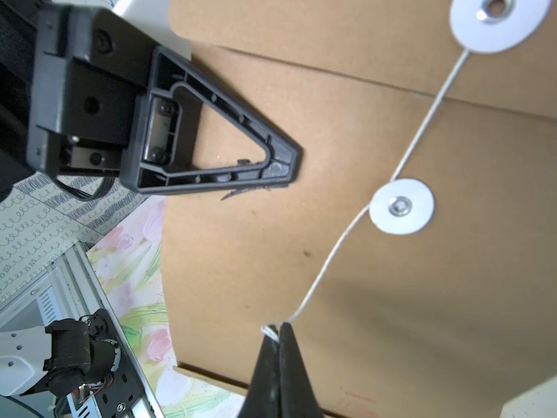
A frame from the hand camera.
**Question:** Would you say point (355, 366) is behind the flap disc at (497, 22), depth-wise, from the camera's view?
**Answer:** yes

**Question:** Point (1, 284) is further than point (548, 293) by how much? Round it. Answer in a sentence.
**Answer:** That's about 0.43 m.

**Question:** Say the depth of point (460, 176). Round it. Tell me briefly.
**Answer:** Roughly 0.09 m from the viewpoint.

